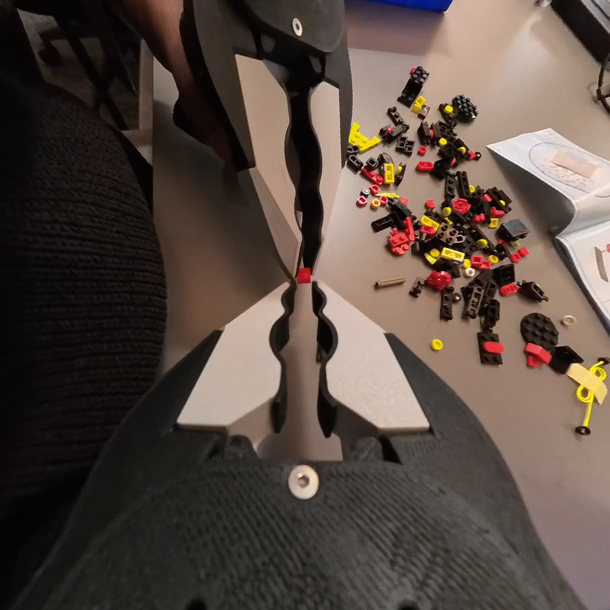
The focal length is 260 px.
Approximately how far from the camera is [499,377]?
7.75 inches

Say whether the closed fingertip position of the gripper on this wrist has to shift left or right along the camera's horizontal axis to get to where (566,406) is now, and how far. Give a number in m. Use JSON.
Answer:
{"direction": "right", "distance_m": 0.204}

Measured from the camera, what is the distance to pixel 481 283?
21.0cm

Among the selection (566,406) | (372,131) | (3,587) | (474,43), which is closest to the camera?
(3,587)

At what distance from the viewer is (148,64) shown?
0.232m

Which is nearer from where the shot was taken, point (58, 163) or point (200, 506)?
point (200, 506)

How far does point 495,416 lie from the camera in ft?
0.615

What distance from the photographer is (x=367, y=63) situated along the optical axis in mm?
274

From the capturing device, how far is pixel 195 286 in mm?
179

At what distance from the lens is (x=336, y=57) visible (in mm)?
136

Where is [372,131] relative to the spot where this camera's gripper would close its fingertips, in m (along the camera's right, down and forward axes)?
(0.065, -0.153, 0.095)

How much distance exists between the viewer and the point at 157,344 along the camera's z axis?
140mm

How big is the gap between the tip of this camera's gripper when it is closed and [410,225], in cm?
11.9

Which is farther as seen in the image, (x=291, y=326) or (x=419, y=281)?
(x=419, y=281)

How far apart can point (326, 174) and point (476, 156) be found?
0.209 m

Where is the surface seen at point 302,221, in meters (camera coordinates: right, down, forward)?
(-0.001, -0.051, 0.155)

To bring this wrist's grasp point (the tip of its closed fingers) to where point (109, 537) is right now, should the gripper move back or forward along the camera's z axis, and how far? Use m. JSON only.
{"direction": "back", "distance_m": 0.110}

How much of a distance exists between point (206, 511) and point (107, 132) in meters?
0.196

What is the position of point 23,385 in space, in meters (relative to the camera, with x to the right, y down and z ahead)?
(-0.105, 0.030, 0.095)

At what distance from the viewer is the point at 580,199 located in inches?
8.94

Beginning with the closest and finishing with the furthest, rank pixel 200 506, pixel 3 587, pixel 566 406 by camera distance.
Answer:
pixel 200 506 < pixel 3 587 < pixel 566 406

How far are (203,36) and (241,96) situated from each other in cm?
2.0

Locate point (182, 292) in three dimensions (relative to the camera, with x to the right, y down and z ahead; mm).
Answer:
(-85, -9, 177)

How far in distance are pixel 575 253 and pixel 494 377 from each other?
0.154 metres

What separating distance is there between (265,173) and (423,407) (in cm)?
11.4

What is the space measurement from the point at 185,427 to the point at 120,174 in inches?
5.79

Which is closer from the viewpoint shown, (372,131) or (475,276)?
(475,276)
